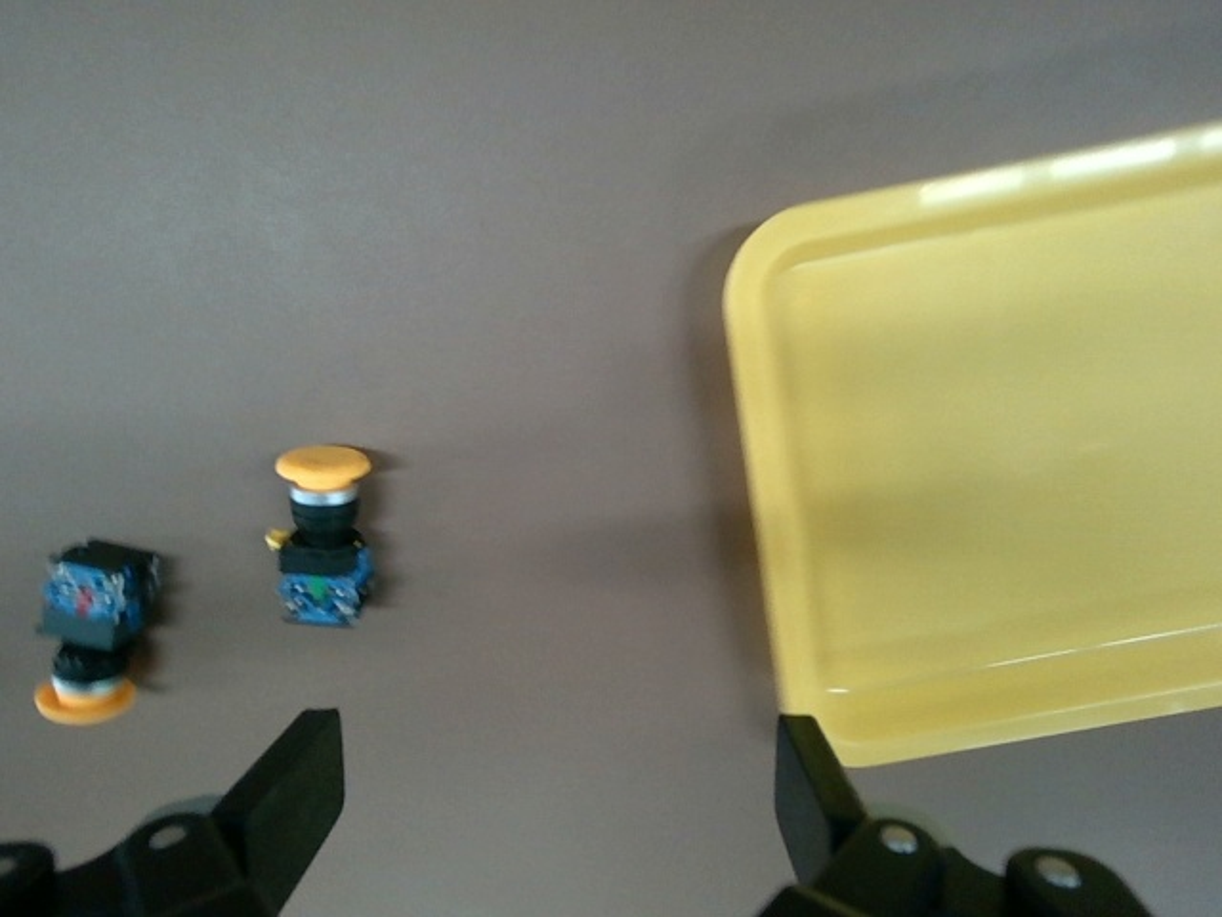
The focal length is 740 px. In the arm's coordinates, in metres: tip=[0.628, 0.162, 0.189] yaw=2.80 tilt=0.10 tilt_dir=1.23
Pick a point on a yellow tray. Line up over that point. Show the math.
Yellow tray: pixel (978, 358)
Going straight down, the gripper lands at: (588, 499)
Gap right in the image: about 0.181 m
Gap up in the image: about 0.065 m
Image right, in the arm's axes = (cos(yaw), sin(yaw)) = (cos(2.80), sin(2.80)) = (-0.942, 0.335)
Image up, in the arm's axes = (-sin(yaw), cos(yaw)) = (-0.335, -0.942)
Move = gap right * image right + gap up * image up = 0.181 * (-0.942, 0.335) + 0.065 * (-0.335, -0.942) = (-0.192, -0.001) m
New position = tip + move = (0.628, 0.162) + (-0.192, -0.001) = (0.436, 0.161) m
Distance to move = sqrt((-0.192)^2 + (-0.001)^2) = 0.192 m
Lined up before the move (within 0.02 m)? 0.192 >= 0.02, so no
